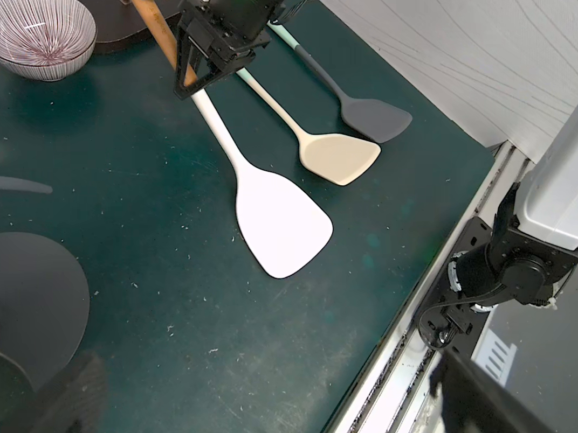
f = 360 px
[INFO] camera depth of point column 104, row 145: 15.3 inches
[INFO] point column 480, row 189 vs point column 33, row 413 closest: point column 33, row 413
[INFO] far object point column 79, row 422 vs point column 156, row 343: point column 156, row 343
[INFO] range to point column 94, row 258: 13.5 inches
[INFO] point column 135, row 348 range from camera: 12.9 inches
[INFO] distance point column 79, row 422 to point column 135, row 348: 10.3 inches
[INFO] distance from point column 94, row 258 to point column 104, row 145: 4.8 inches
